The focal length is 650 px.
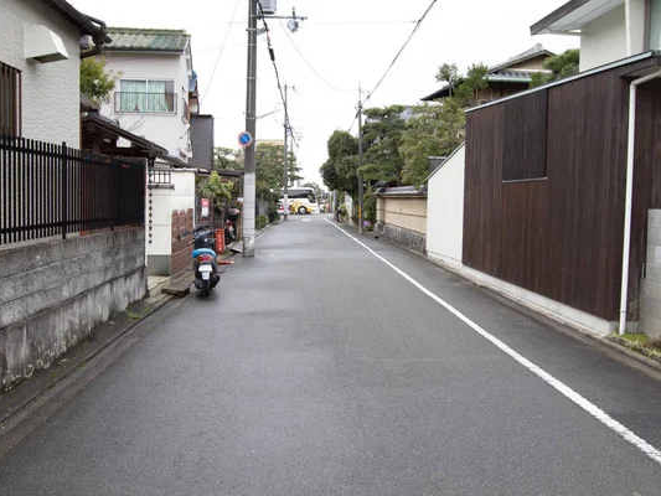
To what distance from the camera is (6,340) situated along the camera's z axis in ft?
19.7

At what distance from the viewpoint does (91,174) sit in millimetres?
9012

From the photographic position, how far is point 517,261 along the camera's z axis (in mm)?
12952

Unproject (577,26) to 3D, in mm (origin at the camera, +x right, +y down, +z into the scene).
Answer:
(5844, -5244, 15616)

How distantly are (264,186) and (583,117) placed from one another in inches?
1438

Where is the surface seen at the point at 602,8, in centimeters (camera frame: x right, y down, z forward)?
(577, -510, 1403)

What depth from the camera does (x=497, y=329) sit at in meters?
9.68

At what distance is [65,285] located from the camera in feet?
24.9

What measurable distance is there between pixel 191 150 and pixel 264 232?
380 inches

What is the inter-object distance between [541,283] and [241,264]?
10.6m

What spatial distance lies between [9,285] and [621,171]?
7.60 metres

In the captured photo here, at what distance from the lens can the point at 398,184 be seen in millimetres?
40865

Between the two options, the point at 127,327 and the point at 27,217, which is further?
the point at 127,327

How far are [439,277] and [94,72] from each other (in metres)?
10.2

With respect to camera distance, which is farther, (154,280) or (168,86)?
(168,86)

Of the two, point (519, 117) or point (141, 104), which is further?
point (141, 104)

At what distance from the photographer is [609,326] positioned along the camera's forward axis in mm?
8984

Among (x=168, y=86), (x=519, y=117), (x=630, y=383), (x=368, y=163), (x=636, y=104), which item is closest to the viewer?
(x=630, y=383)

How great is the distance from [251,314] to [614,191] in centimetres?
579

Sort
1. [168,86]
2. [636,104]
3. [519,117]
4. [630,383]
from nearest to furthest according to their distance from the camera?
1. [630,383]
2. [636,104]
3. [519,117]
4. [168,86]

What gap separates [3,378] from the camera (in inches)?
233

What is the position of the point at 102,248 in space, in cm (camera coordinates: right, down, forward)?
(-317, 1, 905)

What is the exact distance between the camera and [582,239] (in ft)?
32.7
